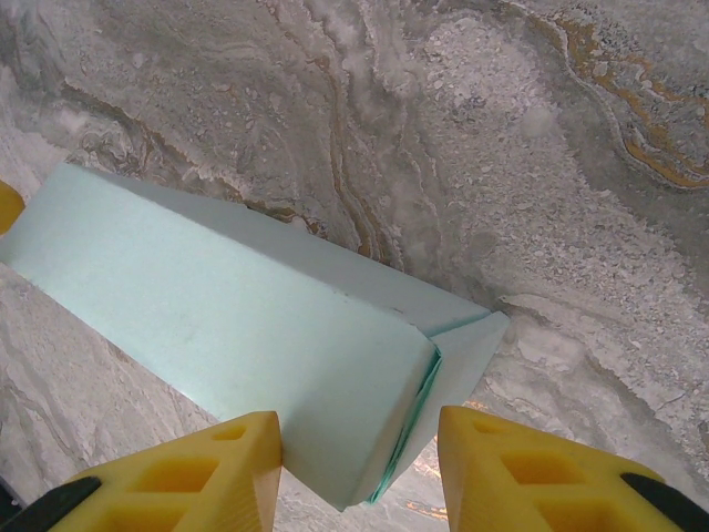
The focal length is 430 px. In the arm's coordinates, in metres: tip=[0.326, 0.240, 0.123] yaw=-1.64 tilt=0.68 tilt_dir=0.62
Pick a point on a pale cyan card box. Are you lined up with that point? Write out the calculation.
Pale cyan card box: pixel (247, 310)
Going straight down, the gripper lands at: (360, 430)
Error right in the picture ~ -0.029 m
Error up in the picture ~ 0.026 m
Picture right, in the arm's axes = (cos(yaw), sin(yaw)) = (cos(-1.64), sin(-1.64)) = (-0.069, -0.998)
Picture up, in the arm's axes = (-sin(yaw), cos(yaw)) = (0.998, -0.069)
Move = error right * picture right + error up * picture up = -0.029 * (-0.069, -0.998) + 0.026 * (0.998, -0.069) = (0.028, 0.027) m
New position = tip + move = (0.326, 0.240) + (0.028, 0.027) = (0.354, 0.267) m
Distance to move = sqrt(0.028**2 + 0.027**2) = 0.039 m
Lined up (within 0.02 m)? 0.039 >= 0.02, so no
